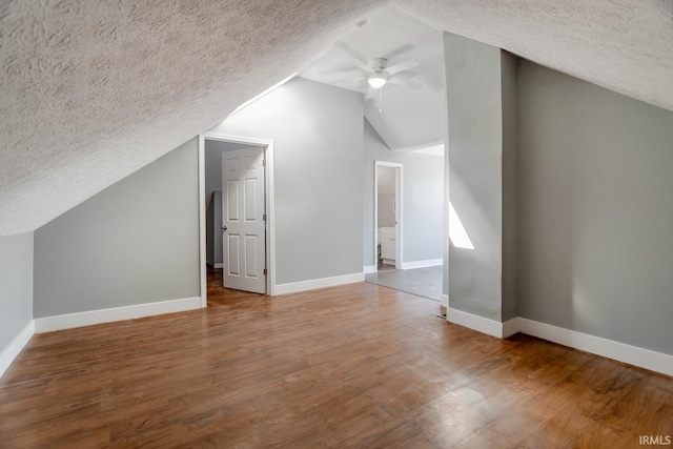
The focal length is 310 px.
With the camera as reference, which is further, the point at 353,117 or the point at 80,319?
the point at 353,117

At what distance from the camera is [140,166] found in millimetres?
3227

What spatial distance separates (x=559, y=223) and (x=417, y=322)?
1.67m

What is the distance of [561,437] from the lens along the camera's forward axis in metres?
1.65

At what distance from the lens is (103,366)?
2.46 m

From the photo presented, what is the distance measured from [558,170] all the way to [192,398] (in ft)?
11.4

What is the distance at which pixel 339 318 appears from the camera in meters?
3.58

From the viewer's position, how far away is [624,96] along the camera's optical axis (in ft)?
8.05

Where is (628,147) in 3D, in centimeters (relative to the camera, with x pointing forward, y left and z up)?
(246, -230, 61)

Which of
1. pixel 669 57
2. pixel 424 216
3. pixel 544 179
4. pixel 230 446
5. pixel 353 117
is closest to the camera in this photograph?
pixel 669 57

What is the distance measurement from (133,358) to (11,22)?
9.09ft

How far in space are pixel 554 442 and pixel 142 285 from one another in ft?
13.0

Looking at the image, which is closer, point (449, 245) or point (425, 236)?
point (449, 245)

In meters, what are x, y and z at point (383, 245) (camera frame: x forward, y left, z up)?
(7.49, -1.12, -0.51)

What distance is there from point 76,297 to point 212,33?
3.52m

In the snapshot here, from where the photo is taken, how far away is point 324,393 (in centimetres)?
207

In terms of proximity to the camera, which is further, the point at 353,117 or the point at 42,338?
the point at 353,117

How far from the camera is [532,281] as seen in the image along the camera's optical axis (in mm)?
3049

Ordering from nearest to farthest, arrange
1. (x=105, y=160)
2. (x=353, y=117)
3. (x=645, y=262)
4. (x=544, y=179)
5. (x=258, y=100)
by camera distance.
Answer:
(x=105, y=160) → (x=645, y=262) → (x=544, y=179) → (x=258, y=100) → (x=353, y=117)

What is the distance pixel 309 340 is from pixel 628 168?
3.04 metres

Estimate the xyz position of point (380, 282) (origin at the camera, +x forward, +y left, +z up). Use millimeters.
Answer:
(5441, -762, -1010)

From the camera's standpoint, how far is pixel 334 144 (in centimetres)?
517

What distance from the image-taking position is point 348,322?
3.44m
